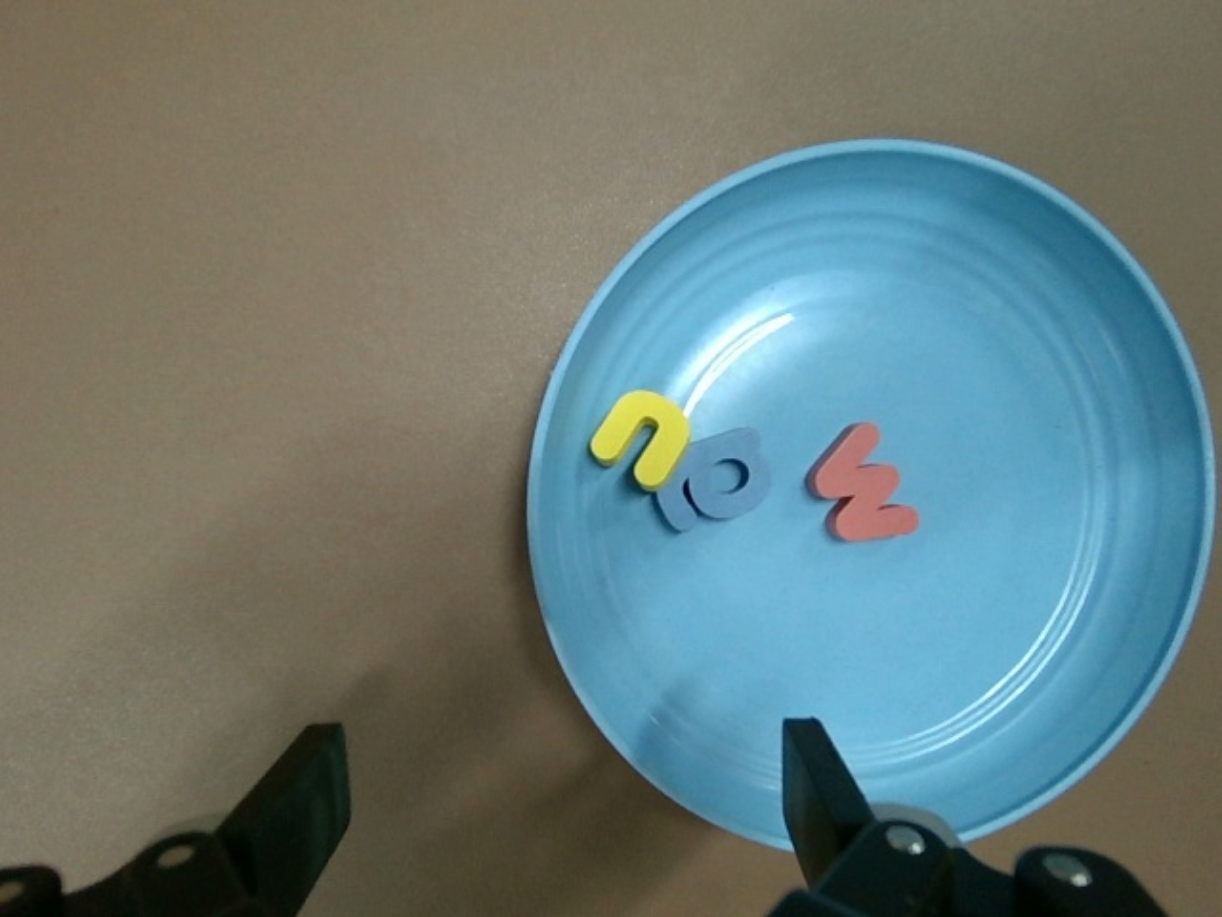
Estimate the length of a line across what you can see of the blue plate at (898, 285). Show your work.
Real size ~ 18.8 cm
Edge pixels: (856, 141), (883, 803)
Size in the image = sqrt((883 - 856)**2 + (803 - 141)**2) = 663 px
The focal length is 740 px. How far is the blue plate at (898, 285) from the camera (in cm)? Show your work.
Distance from the camera = focal length * real size / size in the image = 740 * 18.8 / 663 = 21.0 cm
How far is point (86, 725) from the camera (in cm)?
20.3
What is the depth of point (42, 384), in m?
0.198
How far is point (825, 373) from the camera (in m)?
0.218
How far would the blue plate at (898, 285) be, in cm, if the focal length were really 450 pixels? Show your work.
Distance from the camera = focal length * real size / size in the image = 450 * 18.8 / 663 = 12.8 cm
